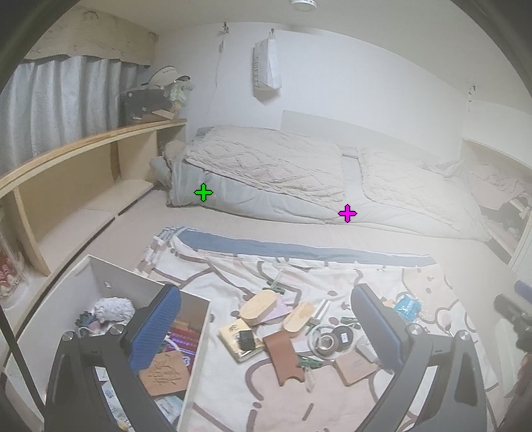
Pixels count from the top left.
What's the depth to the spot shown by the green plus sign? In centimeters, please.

73.8

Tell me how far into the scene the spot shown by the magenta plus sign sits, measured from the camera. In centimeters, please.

78.9

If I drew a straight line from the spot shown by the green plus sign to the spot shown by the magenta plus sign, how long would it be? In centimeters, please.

57.7

